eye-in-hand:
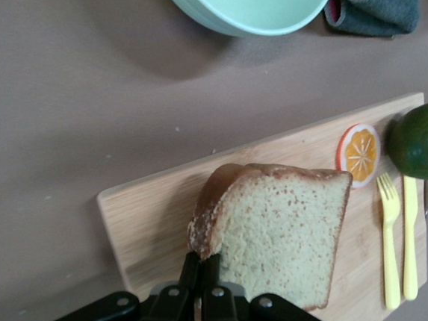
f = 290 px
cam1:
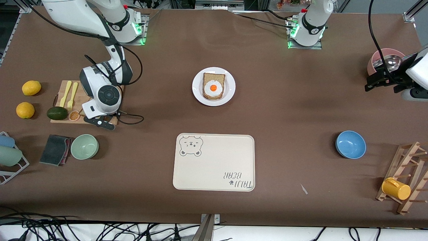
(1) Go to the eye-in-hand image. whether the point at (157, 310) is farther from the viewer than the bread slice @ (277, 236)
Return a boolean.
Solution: false
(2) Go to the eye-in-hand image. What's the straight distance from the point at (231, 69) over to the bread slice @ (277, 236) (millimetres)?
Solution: 118mm
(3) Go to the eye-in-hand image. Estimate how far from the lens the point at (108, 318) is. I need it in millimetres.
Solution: 100mm
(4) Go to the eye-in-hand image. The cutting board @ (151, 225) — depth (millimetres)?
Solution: 178mm
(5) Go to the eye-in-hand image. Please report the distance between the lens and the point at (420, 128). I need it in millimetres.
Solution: 234mm
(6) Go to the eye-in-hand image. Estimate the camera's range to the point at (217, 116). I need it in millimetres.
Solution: 204mm
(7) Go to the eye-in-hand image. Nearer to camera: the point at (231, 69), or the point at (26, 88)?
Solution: the point at (26, 88)
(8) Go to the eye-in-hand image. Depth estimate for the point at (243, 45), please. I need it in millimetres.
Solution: 207mm
